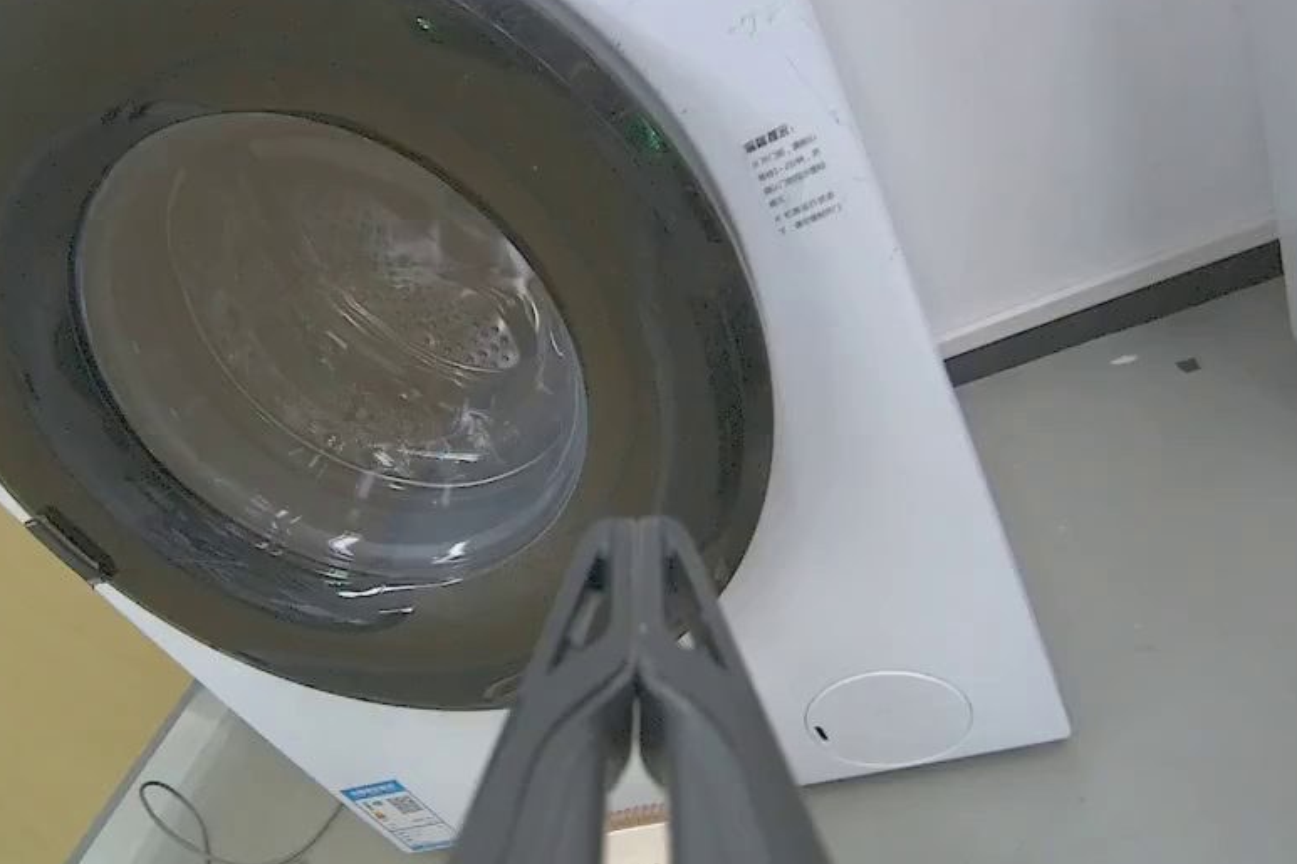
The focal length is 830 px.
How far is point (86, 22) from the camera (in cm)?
33.8
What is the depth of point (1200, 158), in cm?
78.6
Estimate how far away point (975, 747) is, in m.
0.594
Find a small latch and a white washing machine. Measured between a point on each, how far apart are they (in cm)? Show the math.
Small latch: pixel (54, 529), depth ≈ 52.7 cm
White washing machine: pixel (322, 213), depth ≈ 45.0 cm
Gap across the image ≈ 26.9 cm
Depth gap = 52.7 - 45.0 = 7.7 cm
Total distance = √(gap across the image² + depth gap²) = √(26.9² + 7.7²) = 28.0 cm
